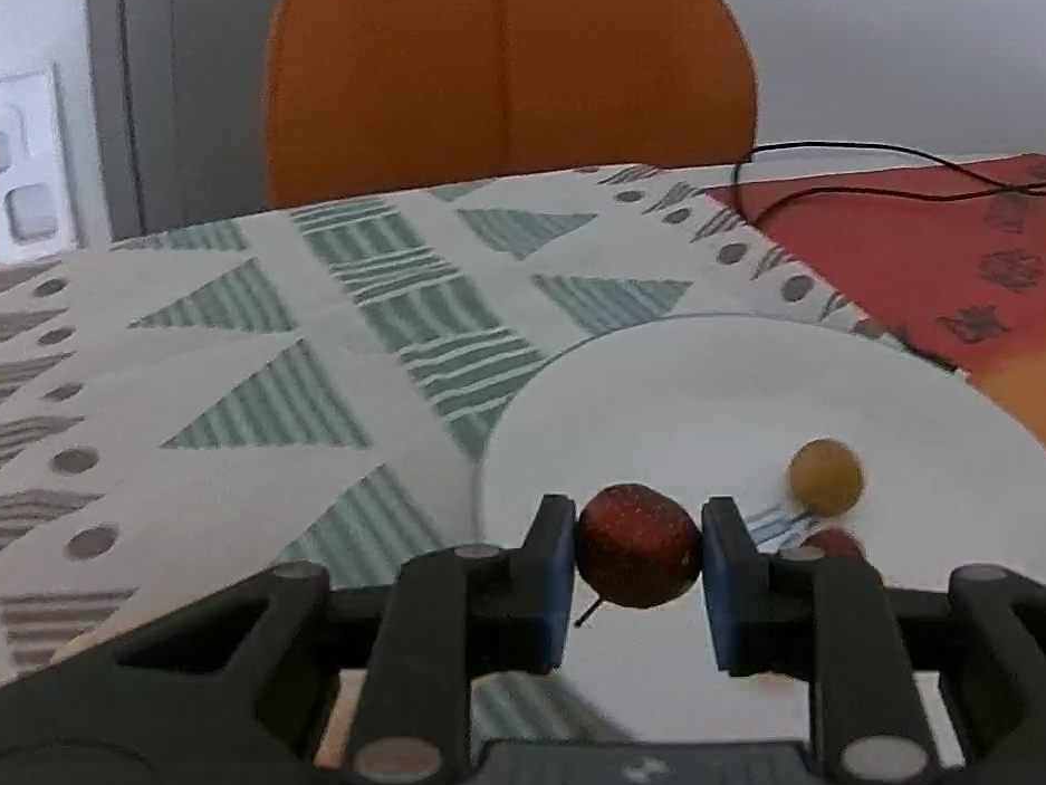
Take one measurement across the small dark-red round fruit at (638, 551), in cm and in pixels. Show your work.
Actual span ≈ 2.1 cm
Endpoints: (638, 484), (638, 608)
Span in the image = 608 - 484 = 124 px
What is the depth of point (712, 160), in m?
0.802
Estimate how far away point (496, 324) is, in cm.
36.8
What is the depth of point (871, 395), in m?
0.322
